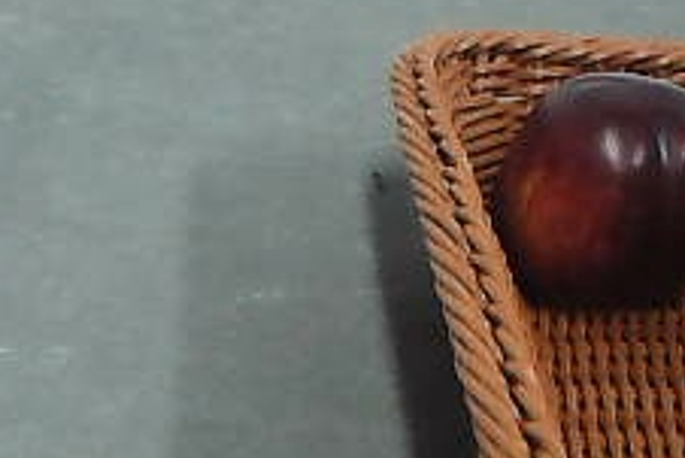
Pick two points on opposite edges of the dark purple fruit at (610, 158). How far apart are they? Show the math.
Physical size ≈ 6.4 cm
Opposite edges: (610, 74), (610, 304)
Apparent size = 304 − 74 = 230 px
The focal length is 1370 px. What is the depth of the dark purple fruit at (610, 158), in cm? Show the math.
Distance = focal length × physical size ÷ apparent size = 1370 × 6.4 ÷ 230 = 38.1 cm
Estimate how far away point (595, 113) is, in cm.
37.1
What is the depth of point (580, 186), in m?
0.367
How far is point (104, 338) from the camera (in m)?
0.382
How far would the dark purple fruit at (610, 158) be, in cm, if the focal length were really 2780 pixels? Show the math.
Distance = focal length × physical size ÷ apparent size = 2780 × 6.4 ÷ 230 = 77.4 cm
